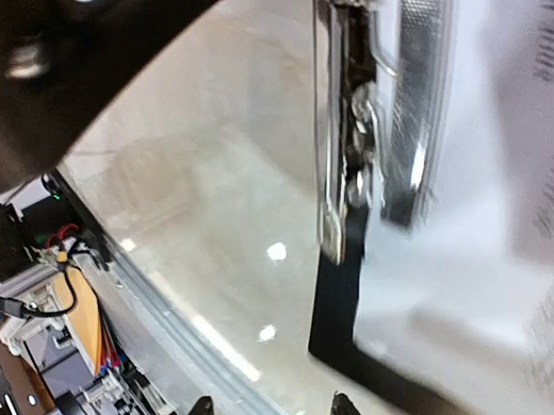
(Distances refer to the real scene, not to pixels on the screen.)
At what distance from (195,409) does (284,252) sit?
0.069m

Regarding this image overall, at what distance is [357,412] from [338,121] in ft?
0.243

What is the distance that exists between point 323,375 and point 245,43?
140 mm

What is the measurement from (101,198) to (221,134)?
0.701ft

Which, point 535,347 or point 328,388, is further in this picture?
point 328,388

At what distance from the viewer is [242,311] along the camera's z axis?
18.4cm

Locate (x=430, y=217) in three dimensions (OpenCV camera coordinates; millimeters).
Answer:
(38, 2, 85)

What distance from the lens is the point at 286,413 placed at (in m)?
0.210

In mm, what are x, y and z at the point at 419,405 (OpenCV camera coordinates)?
(54, 74, 115)

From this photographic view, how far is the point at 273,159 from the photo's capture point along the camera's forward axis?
0.387ft

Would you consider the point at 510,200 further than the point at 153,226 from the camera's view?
No

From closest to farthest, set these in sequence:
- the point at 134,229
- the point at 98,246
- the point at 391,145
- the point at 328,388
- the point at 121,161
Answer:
1. the point at 391,145
2. the point at 328,388
3. the point at 121,161
4. the point at 134,229
5. the point at 98,246

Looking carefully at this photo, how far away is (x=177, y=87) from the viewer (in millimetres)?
140

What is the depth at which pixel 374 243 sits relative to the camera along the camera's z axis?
0.334 ft

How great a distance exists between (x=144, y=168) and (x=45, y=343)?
13.941 ft

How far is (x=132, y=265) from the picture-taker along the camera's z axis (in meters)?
0.317

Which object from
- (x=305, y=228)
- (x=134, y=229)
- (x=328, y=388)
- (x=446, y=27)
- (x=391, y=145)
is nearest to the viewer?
(x=446, y=27)

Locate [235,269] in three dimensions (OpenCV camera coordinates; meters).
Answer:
(-0.019, 0.029, 0.169)

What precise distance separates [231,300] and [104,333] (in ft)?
2.266

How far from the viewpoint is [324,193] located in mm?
108

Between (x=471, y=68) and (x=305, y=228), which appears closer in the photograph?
(x=471, y=68)

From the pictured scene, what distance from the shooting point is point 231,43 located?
10.8 cm

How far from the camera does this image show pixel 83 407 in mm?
2873
